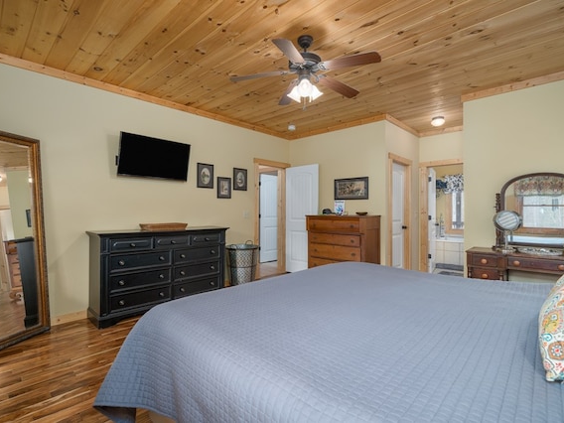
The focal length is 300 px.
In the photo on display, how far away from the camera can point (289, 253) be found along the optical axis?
537 cm

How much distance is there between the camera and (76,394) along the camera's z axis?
5.91 feet

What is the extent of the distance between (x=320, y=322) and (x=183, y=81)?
3.02 metres

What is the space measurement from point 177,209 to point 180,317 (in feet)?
9.33

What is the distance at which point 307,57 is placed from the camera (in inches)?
85.5

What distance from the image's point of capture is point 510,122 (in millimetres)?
3371

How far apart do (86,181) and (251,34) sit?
228 cm

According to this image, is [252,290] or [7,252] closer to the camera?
[252,290]

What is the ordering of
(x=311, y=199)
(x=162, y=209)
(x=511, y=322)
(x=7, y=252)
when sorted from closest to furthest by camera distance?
1. (x=511, y=322)
2. (x=7, y=252)
3. (x=162, y=209)
4. (x=311, y=199)

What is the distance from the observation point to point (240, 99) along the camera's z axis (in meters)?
3.73

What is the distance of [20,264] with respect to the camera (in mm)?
2611

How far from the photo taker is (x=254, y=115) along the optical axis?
4370 millimetres

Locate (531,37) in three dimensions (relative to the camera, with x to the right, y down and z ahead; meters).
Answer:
(2.00, -1.40, 2.46)

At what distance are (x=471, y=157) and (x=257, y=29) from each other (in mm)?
2872

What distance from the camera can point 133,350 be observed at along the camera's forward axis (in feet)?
4.32

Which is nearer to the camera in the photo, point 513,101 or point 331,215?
point 513,101

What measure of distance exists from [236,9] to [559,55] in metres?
2.90

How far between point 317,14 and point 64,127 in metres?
2.67

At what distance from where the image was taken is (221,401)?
0.86 meters

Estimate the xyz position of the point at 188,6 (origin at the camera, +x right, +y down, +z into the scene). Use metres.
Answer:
(-0.65, -1.41, 2.01)

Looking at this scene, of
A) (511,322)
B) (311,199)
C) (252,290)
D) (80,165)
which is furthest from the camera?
(311,199)

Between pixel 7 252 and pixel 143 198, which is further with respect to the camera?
pixel 143 198

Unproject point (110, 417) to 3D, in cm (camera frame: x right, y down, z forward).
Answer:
(-84, 101, 142)
